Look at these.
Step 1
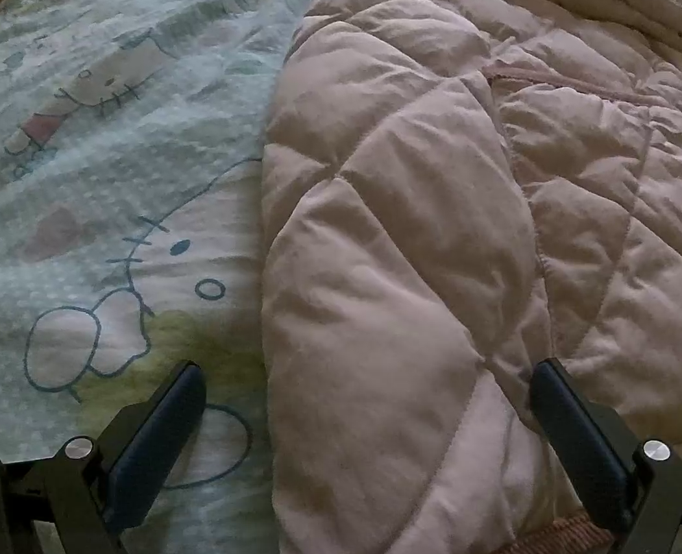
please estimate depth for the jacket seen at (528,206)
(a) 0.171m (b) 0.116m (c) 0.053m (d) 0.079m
(b)
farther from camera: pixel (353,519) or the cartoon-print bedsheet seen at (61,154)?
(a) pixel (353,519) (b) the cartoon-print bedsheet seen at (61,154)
(b)
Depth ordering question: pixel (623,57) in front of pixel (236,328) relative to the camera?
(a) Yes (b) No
(b)
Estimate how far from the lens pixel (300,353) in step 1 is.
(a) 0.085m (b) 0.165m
(a)
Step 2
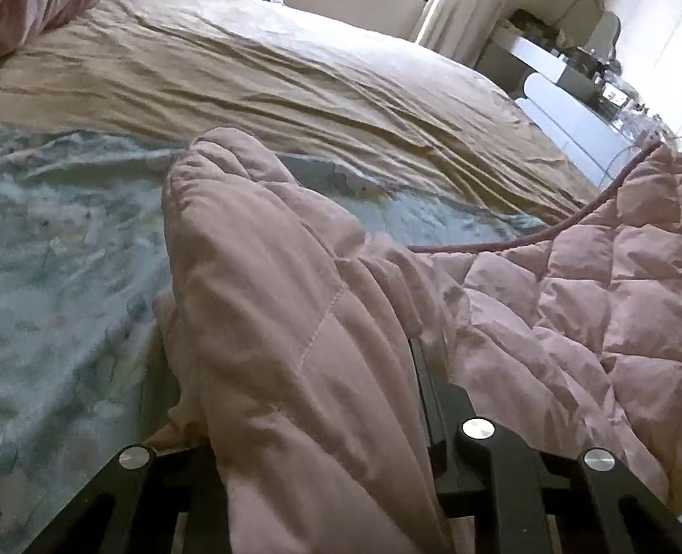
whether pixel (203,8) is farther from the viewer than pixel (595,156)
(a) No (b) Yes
(a)
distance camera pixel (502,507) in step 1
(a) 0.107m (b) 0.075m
(b)
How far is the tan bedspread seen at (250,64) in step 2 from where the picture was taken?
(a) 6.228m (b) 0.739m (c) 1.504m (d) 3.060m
(b)
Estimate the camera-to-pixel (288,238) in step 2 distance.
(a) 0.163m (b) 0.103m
(b)
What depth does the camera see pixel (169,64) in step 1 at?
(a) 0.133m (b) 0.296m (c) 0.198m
(c)
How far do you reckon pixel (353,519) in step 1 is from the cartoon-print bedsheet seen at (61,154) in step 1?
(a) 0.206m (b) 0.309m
(a)
